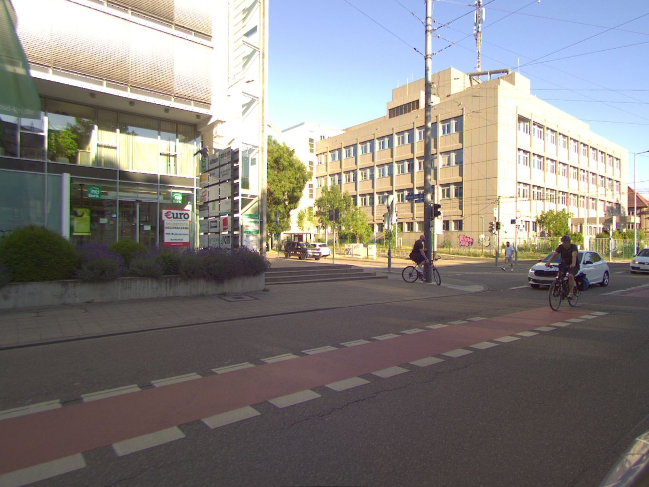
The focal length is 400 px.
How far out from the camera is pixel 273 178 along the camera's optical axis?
32.9 meters

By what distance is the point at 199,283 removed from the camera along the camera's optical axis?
1102 cm

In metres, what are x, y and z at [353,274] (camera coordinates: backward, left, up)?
(-16.55, -1.18, -1.23)

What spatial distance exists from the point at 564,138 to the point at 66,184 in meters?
73.8

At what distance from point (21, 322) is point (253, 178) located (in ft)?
66.3

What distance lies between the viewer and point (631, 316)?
8.49 metres

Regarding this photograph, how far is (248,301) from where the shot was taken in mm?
10302

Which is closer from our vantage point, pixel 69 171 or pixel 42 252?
pixel 42 252

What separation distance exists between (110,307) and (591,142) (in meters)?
86.1

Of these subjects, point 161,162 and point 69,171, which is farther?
point 161,162

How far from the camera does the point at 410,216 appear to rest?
2540 inches

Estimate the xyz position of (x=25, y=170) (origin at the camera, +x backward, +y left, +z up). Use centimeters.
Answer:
(-1661, 1232, 291)

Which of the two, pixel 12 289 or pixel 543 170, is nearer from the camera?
pixel 12 289

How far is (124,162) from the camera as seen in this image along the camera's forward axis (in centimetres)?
1918

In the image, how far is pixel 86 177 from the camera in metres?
17.9

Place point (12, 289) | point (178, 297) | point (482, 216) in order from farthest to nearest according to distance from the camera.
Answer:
point (482, 216), point (178, 297), point (12, 289)

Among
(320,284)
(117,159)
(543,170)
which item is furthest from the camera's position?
(543,170)

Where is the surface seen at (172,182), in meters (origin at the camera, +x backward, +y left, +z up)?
(-20.37, 7.66, 2.98)

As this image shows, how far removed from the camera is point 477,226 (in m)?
55.4

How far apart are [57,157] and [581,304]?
20.6 meters

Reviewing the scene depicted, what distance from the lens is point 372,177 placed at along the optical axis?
71.1 m

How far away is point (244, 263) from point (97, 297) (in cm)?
379

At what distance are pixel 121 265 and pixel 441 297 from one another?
9.06 m
